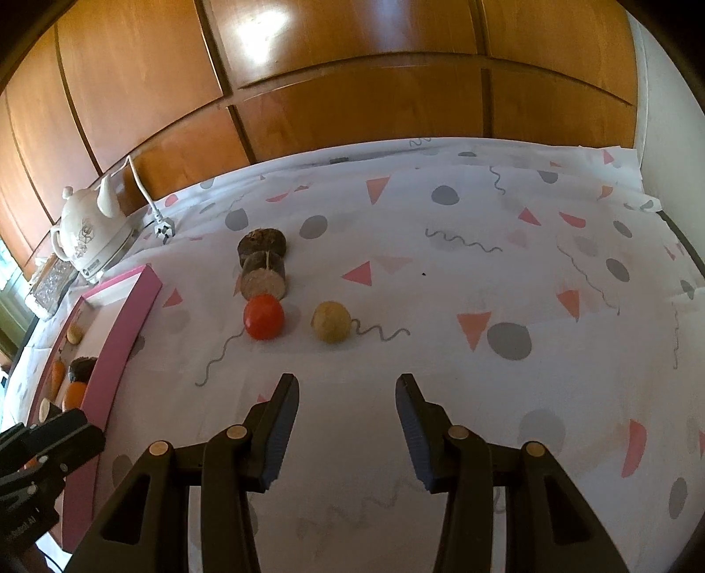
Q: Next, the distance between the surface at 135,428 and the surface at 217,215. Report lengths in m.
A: 0.29 m
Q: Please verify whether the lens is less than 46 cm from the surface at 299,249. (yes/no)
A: yes
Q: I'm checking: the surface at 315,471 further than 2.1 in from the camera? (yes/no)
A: yes
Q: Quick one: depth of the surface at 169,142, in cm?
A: 34 cm
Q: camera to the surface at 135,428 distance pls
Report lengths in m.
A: 0.14 m
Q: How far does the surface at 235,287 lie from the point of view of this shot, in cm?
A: 22 cm
